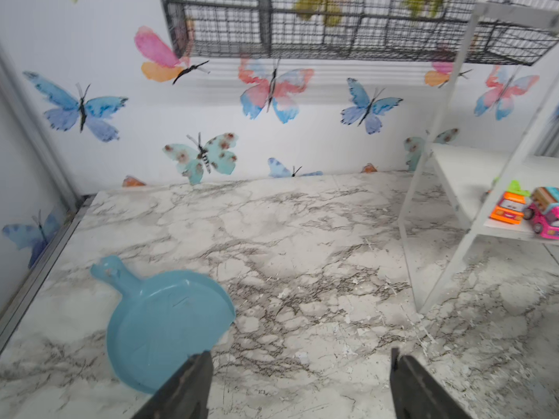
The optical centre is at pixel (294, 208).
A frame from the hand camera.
Locate the little pink plastic toy truck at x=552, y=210 relative to the gripper fingertips. Express the answer as x, y, z in cm on the camera axes x right, y down, z forward. 25.3, -5.6, 16.8
